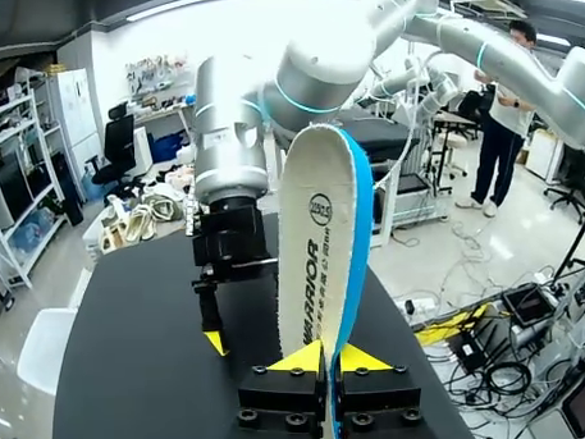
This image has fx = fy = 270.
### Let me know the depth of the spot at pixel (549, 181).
About 245.3 centimeters

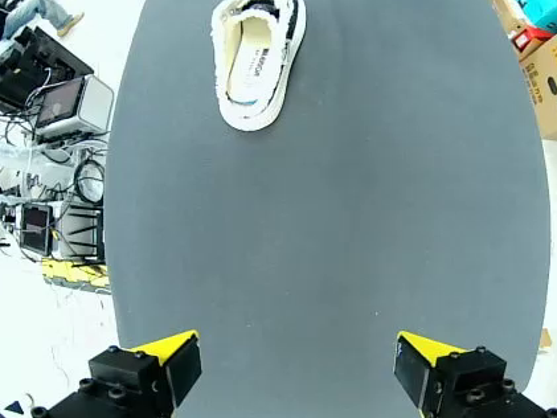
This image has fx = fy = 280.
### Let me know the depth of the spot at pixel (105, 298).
About 114.0 centimeters

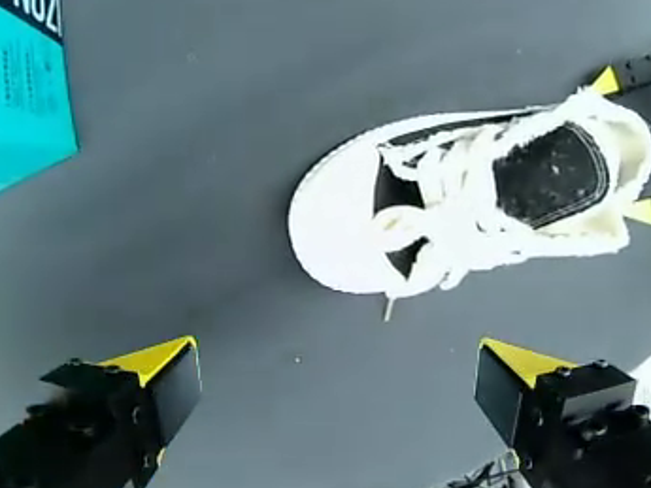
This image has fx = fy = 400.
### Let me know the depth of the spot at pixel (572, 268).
About 27.1 centimeters

